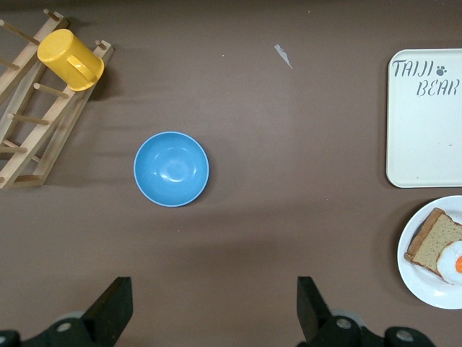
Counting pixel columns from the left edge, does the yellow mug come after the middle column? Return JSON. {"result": "no"}
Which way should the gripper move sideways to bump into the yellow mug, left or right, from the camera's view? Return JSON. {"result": "left"}
